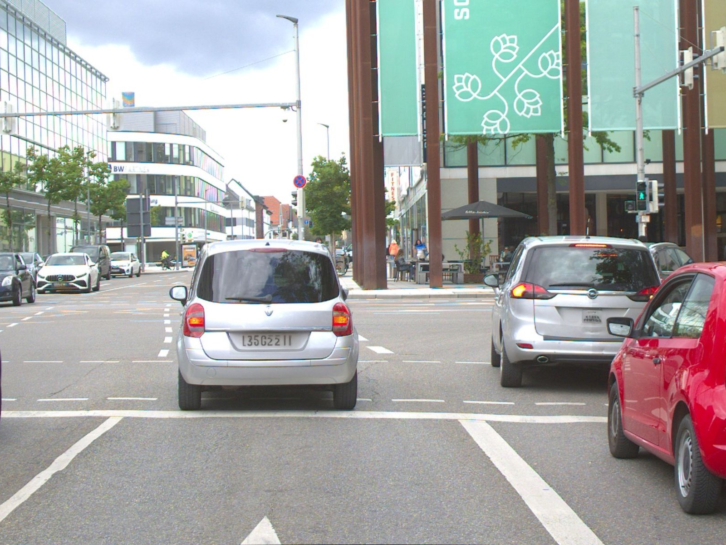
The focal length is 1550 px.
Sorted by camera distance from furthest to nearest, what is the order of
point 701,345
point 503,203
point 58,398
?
1. point 503,203
2. point 58,398
3. point 701,345

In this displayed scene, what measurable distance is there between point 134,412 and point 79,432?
1.54 metres

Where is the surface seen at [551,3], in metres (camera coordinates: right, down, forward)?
(5.77, -8.14, 47.49)

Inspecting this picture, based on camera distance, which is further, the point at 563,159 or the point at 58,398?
the point at 563,159

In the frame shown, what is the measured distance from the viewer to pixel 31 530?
8.32m

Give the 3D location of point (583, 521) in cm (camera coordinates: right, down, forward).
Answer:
(125, 141, 885)

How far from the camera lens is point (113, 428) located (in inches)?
513

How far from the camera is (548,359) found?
1627 centimetres

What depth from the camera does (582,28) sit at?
47623 millimetres

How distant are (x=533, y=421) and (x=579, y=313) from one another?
249cm

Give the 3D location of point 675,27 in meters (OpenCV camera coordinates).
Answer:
(9.58, -7.46, 47.64)

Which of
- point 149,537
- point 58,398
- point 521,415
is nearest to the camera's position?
point 149,537

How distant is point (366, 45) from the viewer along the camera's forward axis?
180ft

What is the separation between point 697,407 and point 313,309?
17.6 ft

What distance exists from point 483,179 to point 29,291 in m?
25.1

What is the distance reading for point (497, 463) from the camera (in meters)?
11.2

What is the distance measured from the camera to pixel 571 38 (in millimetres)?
47588

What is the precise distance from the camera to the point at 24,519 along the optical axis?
8.51 m

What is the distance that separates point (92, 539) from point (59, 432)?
15.8ft

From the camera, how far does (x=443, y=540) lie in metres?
8.25

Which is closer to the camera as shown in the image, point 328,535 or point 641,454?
point 328,535

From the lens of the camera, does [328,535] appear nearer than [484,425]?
Yes

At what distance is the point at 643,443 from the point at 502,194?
178ft
